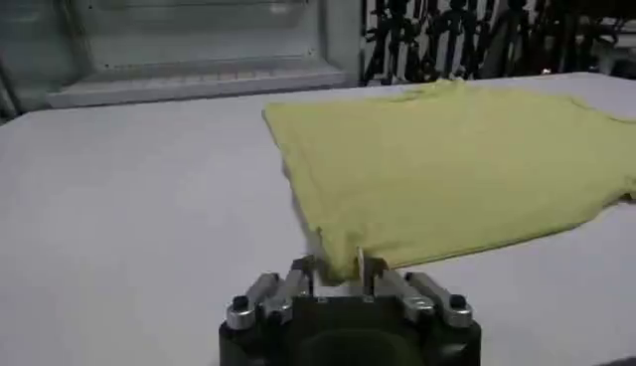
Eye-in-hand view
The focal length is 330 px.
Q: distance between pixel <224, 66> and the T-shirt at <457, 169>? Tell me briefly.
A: Around 111.5 centimeters, point to point.
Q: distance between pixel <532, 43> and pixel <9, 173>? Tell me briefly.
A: Around 164.7 centimeters, point to point.
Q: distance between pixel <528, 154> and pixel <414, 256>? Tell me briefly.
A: Around 24.4 centimeters, point to point.
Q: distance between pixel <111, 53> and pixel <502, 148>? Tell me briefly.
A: Around 138.6 centimeters, point to point.
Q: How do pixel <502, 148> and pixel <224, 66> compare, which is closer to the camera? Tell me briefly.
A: Pixel <502, 148>, by the look of it.
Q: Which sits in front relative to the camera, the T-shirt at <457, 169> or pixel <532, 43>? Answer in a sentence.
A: Pretty sure it's the T-shirt at <457, 169>.
